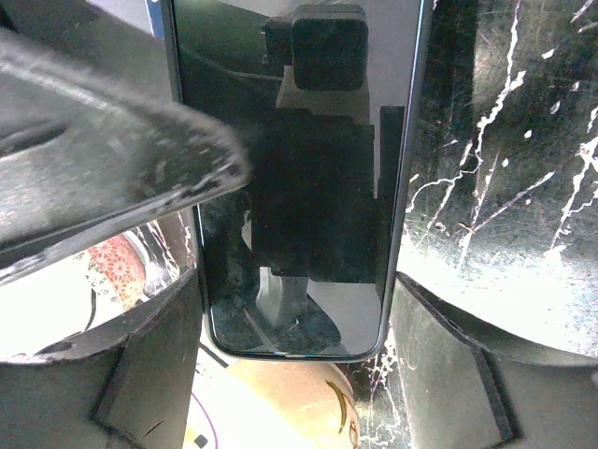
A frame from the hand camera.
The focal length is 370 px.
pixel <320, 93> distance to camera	11 centimetres.
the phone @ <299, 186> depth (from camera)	12 centimetres.
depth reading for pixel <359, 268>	13 centimetres.
